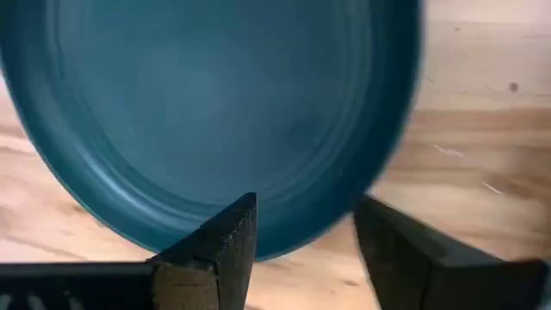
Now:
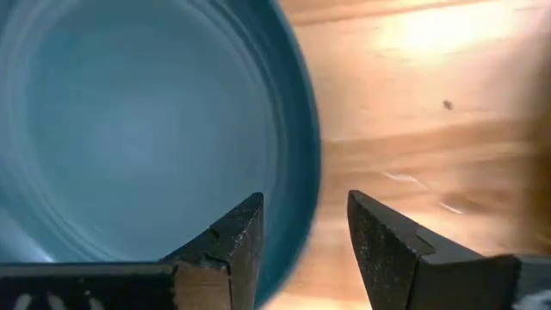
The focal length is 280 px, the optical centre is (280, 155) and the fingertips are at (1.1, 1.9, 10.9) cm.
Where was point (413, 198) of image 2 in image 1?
[457, 173]
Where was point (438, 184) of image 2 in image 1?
[484, 163]
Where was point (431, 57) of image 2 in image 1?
[510, 37]
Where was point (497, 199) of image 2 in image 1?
[541, 185]
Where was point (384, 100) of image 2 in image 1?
[451, 74]
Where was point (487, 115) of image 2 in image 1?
[550, 103]
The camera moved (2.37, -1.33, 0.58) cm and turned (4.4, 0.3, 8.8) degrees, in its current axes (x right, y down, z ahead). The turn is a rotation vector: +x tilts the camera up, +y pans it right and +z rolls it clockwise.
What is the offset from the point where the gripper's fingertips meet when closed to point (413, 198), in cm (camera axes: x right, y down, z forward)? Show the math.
In image 1: (457, 173)
Lens distortion: small
Without the rotation = (457, 173) rotated by (-4.4, -0.3, -8.8) degrees = (458, 167)
Disparity in x = 458 − 413 = 45 px
Pixels from centre = 458 − 280 = 178 px
Depth = (focal length × move right − pixels from centre × move ahead) / disparity = (280 × 2.37 − 178 × 0.58) / 45 = (663.6 − 103.24) / 45 = 560.36 / 45 = 12.5 cm
Right of the camera = (x − centre x) × depth / focal length = (413 − 280) × 12.5 / 280 = 5.9 cm
Down from the camera = (y − centre y) × depth / focal length = (198 − 155) × 12.5 / 280 = 1.9 cm
From the fingertips = (right, down, depth) − fingertips = (5.9, 1.9, 12.5) − (1.1, 1.9, 10.9) = (4.8, 0.0, 1.6) cm
Between the fingers? maybe
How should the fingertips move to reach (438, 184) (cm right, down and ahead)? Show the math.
In image 1: (484, 163)
Lens distortion: small
Without the rotation = (484, 163) rotated by (-4.4, -0.3, -8.8) degrees = (482, 153)
Disparity in x = 482 − 438 = 44 px
Pixels from centre = 482 − 280 = 202 px
Depth = (focal length × move right − pixels from centre × move ahead) / disparity = (280 × 2.37 − 202 × 0.58) / 44 = (663.6 − 117.16) / 44 = 546.44 / 44 = 12.4 cm
Right of the camera = (x − centre x) × depth / focal length = (438 − 280) × 12.4 / 280 = 7.0 cm
Down from the camera = (y − centre y) × depth / focal length = (184 − 155) × 12.4 / 280 = 1.3 cm
From the fingertips = (right, down, depth) − fingertips = (7.0, 1.3, 12.4) − (1.1, 1.9, 10.9) = (5.9, -0.6, 1.5) cm
Between the fingers? no
